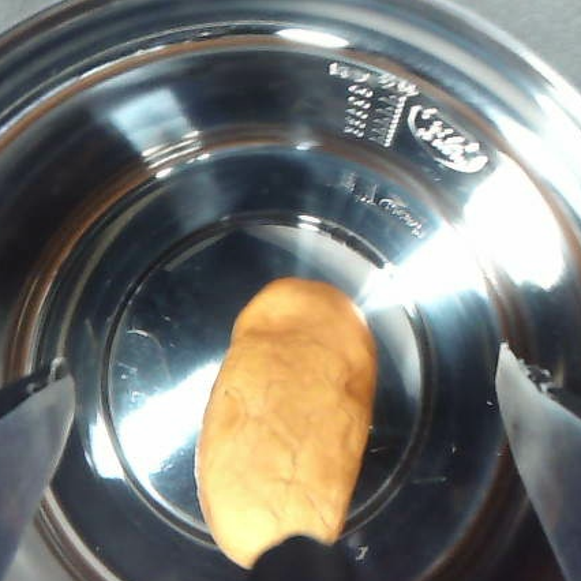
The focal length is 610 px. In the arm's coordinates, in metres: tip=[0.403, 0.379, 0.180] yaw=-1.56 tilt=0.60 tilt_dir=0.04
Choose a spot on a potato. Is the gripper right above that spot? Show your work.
Potato: pixel (287, 416)
Spot straight below the gripper: (292, 383)
Error right in the picture ≈ -0.001 m
Error up in the picture ≈ -0.010 m
Picture right, in the arm's axes = (cos(yaw), sin(yaw)) = (cos(-1.56), sin(-1.56)) = (0.011, -1.000)
Picture up, in the arm's axes = (-sin(yaw), cos(yaw)) = (1.000, 0.011)
Move = error right · picture right + error up · picture up = -0.001 · (0.011, -1.000) + (-0.010) · (1.000, 0.011) = (-0.010, 0.001) m
Target = tip + move = (0.403, 0.379) + (-0.010, 0.001) = (0.393, 0.380) m
Distance to move = √((-0.010)² + 0.001²) = 0.010 m
Lined up (within 0.02 m)? 0.010 < 0.02, so yes
